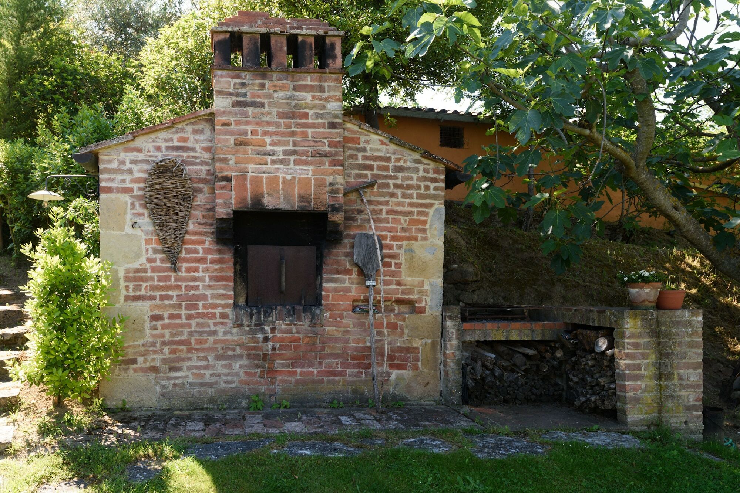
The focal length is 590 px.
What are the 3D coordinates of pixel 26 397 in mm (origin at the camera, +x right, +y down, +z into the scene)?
(-3360, 1478, 5766)

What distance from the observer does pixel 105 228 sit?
5.96m

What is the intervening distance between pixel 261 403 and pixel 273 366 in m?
0.40

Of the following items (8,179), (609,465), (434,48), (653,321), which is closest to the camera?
(609,465)

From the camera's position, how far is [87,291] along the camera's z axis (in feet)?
18.6

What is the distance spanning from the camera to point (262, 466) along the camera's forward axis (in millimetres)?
4363

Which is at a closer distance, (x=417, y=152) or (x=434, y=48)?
(x=417, y=152)

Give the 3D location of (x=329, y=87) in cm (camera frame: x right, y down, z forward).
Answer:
(-43, -169, 623)

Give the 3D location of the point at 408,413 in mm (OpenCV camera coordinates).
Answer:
(399, 1726, 6078)

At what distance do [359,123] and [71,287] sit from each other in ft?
10.9

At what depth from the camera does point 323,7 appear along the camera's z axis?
961cm

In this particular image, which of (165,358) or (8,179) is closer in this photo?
(165,358)

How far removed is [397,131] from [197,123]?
792 cm

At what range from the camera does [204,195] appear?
6.14 metres

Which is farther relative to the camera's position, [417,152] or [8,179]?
[8,179]

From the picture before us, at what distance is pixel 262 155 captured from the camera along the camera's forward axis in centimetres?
608

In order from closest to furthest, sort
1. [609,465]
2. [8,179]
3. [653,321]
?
1. [609,465]
2. [653,321]
3. [8,179]

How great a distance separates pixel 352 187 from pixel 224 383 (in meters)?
2.46

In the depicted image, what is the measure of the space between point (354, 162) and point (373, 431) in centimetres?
284

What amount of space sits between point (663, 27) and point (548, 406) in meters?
4.20

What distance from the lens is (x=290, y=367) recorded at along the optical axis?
627 centimetres

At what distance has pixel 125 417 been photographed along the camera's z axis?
18.6 ft

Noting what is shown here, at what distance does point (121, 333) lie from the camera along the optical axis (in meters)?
5.94
